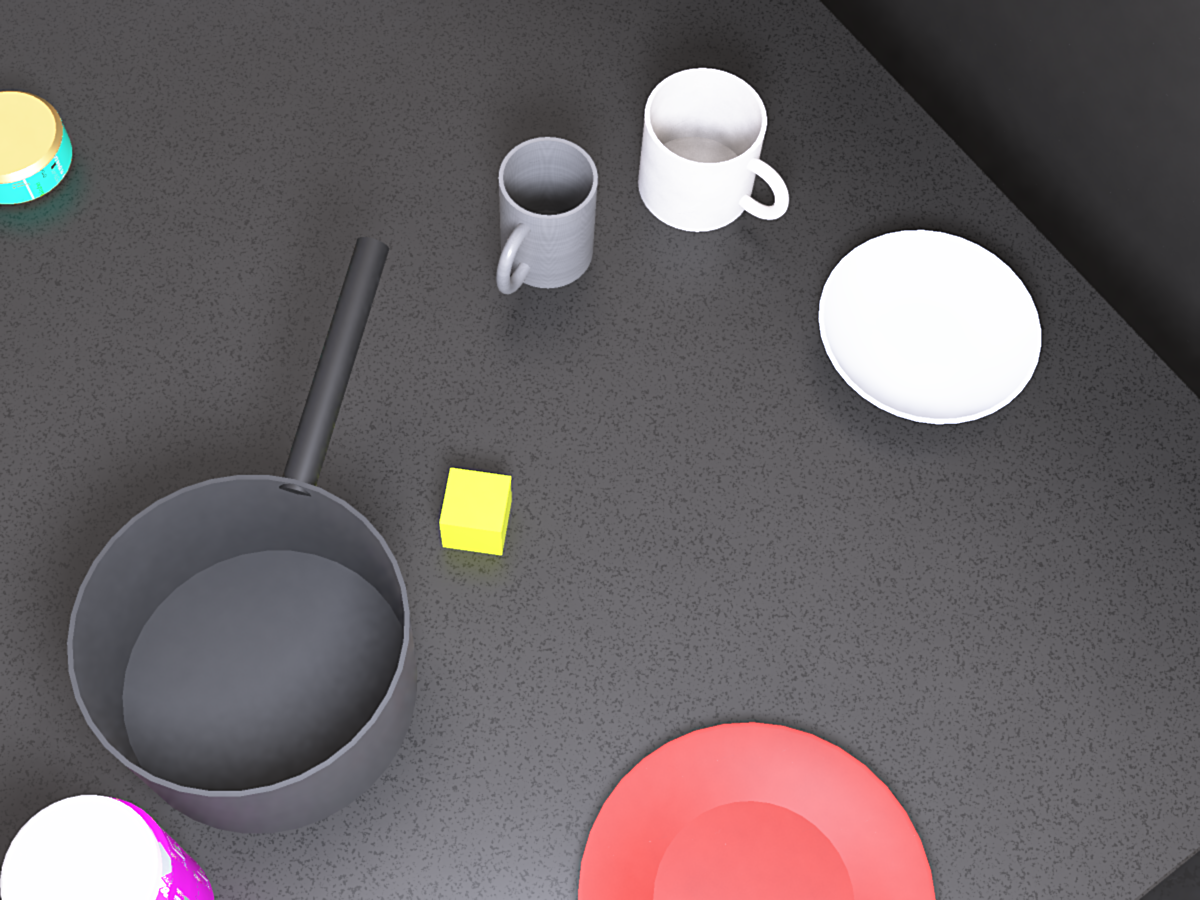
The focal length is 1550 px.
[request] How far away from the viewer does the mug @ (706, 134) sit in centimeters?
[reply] 121.6 cm
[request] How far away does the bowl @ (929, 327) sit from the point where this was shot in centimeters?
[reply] 115.4 cm
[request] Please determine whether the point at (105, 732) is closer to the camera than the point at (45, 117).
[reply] yes
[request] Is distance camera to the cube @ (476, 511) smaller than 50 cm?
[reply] no
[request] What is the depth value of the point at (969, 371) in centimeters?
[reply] 113.9 cm
